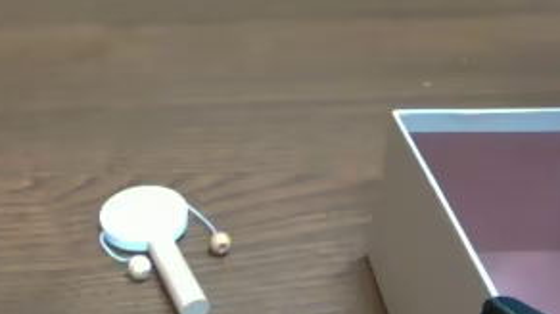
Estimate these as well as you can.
1. In this picture, how far from the camera is the spot at pixel (420, 213)? Measure in millimetres.
278 mm
2. How far does the spot at pixel (459, 23) lie from the point of view of this shot? Measure in millimetres.
625 mm
3. What's the camera's distance to the spot at pixel (277, 136)? Measure in millimetres.
443 mm
